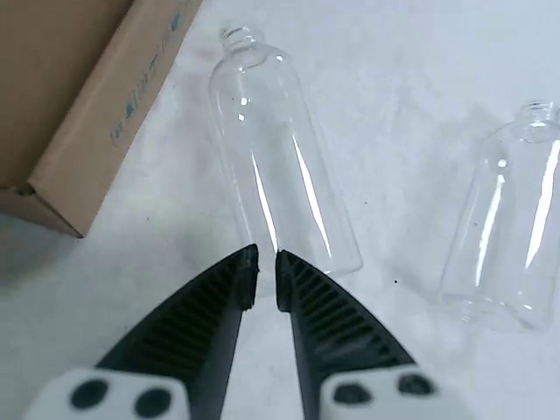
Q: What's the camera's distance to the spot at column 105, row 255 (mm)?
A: 156 mm
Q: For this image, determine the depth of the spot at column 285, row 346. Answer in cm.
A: 16.3 cm
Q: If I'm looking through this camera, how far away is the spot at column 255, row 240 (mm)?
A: 176 mm
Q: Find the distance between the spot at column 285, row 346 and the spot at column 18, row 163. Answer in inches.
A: 5.1 in
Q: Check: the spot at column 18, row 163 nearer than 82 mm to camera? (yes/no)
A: no
